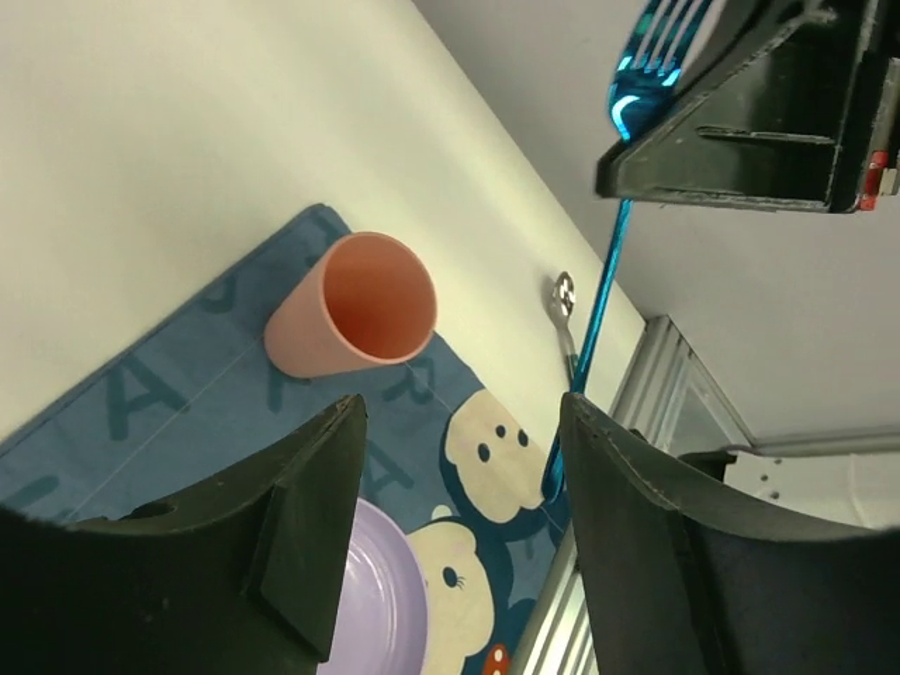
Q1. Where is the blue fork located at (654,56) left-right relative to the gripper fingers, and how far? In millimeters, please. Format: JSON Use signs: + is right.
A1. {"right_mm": 60}

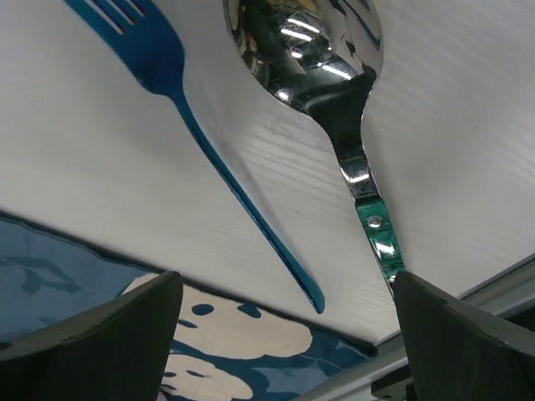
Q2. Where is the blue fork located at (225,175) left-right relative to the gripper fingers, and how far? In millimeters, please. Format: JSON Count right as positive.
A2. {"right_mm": -27}

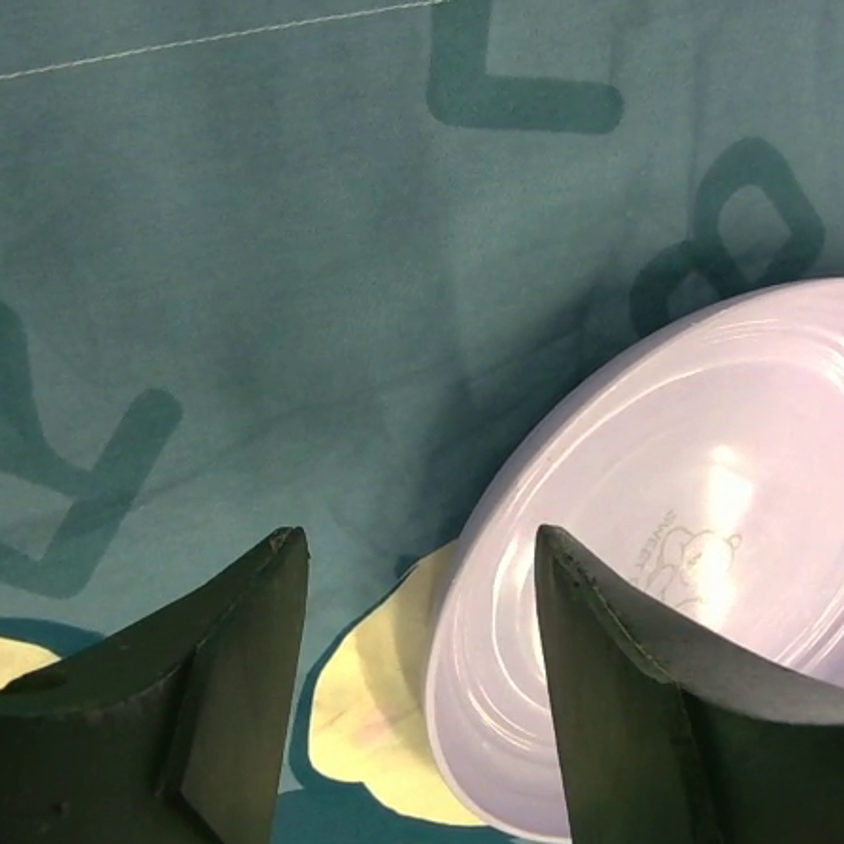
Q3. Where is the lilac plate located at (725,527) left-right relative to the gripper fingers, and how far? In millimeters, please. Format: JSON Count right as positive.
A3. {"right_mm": 98}

